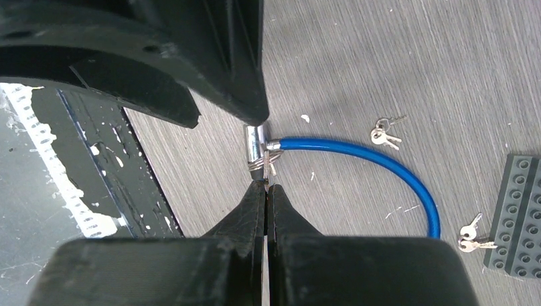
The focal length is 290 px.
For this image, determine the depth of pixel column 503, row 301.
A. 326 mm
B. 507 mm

A

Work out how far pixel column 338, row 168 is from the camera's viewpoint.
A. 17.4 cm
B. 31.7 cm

B

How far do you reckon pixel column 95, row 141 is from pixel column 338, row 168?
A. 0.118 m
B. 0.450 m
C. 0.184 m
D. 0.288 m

D

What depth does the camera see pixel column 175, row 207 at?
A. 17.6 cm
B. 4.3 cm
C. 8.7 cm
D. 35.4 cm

D

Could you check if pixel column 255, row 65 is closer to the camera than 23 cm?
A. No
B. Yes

B

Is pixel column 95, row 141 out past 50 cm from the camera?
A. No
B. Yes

A

